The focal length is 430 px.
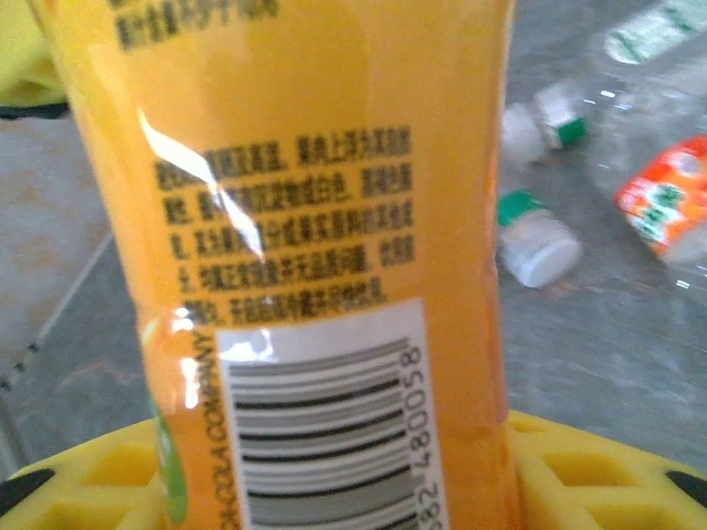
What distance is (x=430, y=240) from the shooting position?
0.181ft

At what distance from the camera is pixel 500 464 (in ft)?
0.191

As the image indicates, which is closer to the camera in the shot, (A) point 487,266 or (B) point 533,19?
(A) point 487,266

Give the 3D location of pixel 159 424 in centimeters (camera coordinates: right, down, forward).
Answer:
(-2.5, 2.1, 5.5)

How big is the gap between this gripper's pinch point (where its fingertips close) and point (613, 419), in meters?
0.197

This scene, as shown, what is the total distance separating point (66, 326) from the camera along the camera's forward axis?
540mm

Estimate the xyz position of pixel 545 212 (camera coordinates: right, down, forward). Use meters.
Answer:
(0.110, -0.029, 0.252)

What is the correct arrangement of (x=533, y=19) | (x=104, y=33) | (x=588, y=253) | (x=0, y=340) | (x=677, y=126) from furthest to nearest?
(x=0, y=340) > (x=533, y=19) > (x=588, y=253) > (x=677, y=126) > (x=104, y=33)

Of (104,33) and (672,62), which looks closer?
(104,33)

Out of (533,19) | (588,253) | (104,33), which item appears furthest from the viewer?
(533,19)

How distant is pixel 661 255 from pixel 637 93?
0.094m

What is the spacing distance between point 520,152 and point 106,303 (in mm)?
488

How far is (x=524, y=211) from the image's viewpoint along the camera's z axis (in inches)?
9.91

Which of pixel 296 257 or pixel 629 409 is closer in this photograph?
pixel 296 257

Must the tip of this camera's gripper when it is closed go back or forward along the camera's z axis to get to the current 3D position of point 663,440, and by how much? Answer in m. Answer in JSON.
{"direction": "forward", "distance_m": 0.121}

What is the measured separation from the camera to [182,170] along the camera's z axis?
1.94 inches

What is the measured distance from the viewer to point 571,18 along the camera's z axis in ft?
1.176

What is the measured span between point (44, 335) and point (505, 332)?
0.598 m

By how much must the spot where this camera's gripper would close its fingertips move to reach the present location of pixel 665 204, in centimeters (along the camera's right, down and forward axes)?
(15.4, -6.4, 12.1)

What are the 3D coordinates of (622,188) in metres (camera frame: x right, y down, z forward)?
(0.147, -0.041, 0.239)

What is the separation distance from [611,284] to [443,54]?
251 mm

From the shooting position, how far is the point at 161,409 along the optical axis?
5.4cm

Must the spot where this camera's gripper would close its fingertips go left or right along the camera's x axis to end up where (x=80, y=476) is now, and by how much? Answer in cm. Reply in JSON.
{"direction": "left", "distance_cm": 4.0}

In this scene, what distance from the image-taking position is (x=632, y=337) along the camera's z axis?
9.44 inches

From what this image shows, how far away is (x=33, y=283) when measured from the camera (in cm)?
61.2

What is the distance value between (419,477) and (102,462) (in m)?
0.048

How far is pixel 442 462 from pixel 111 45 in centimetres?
6.3
